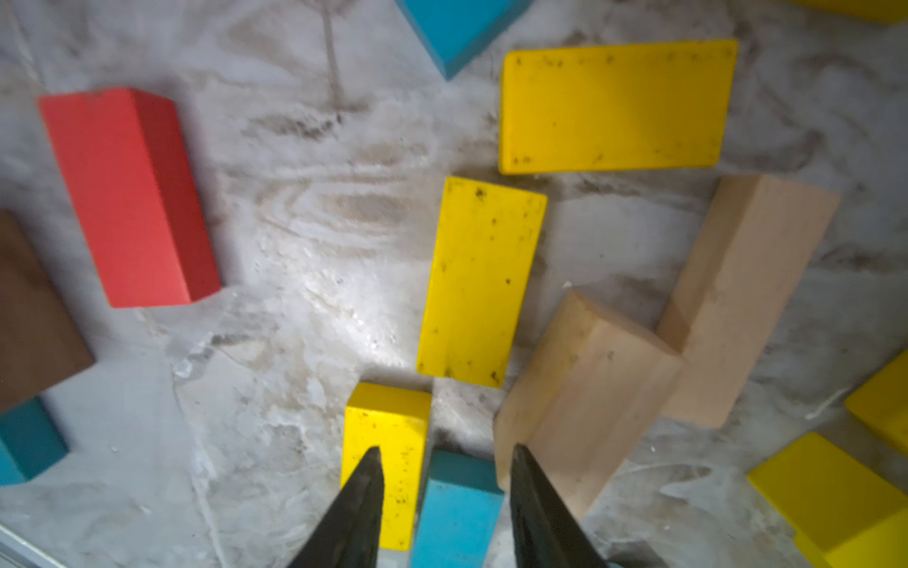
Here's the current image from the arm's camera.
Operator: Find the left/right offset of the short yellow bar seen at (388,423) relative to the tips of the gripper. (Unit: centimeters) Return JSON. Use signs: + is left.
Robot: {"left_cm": 2.2}
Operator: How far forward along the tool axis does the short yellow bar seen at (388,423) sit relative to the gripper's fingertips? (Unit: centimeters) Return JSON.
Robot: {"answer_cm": 1.7}
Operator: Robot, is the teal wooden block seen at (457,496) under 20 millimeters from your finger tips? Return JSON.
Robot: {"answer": false}
